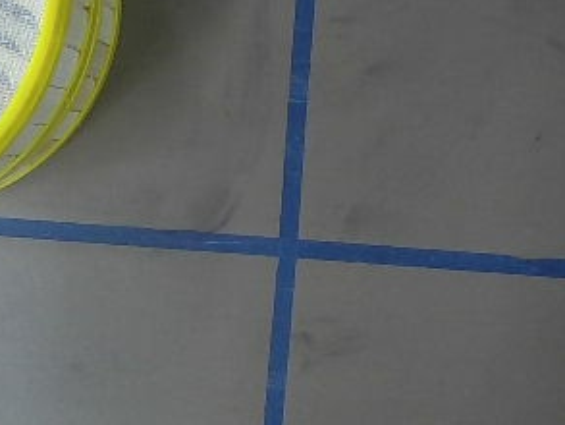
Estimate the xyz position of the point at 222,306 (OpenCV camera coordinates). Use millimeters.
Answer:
(-32, 50, 473)

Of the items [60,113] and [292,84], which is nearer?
[60,113]

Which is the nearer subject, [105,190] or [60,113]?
[60,113]

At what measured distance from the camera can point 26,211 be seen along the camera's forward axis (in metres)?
0.465

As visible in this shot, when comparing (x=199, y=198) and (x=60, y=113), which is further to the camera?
(x=199, y=198)

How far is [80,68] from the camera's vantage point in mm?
388

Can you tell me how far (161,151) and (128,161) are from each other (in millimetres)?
18

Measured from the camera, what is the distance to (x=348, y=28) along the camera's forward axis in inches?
18.10

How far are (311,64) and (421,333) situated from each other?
15.2 cm

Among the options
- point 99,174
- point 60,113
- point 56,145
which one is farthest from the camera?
point 99,174

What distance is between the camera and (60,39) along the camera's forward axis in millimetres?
343

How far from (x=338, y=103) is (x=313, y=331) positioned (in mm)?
120

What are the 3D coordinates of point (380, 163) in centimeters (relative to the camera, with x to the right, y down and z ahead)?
(5.1, -2.6, 46.7)

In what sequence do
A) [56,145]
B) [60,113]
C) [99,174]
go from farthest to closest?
[99,174] → [56,145] → [60,113]

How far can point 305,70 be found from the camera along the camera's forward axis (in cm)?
46.2

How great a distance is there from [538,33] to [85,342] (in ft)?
0.938

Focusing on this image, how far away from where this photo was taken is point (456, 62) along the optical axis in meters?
0.463

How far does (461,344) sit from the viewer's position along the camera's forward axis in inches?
18.79

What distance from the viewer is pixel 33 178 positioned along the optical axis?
1.522ft

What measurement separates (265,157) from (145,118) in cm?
6.6

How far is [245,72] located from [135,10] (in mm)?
65

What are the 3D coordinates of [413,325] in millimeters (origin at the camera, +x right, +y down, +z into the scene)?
(69, 59, 476)

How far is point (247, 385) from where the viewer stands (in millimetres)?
477
